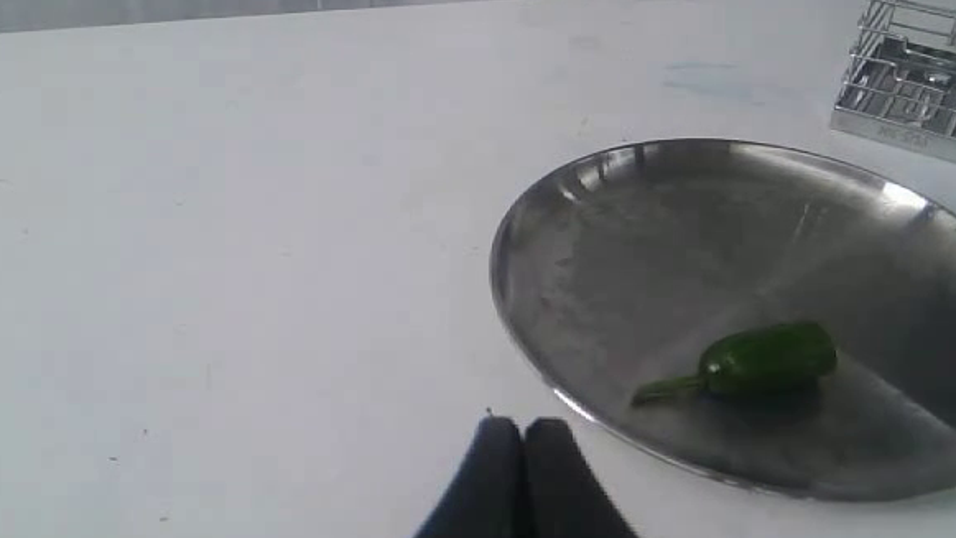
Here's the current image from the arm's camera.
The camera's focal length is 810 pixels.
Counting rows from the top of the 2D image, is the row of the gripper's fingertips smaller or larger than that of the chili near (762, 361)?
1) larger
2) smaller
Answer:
1
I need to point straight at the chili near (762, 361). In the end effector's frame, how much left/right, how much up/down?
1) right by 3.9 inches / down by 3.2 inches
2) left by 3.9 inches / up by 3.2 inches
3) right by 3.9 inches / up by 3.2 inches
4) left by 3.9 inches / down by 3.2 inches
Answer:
1
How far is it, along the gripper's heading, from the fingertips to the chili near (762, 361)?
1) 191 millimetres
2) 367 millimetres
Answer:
1
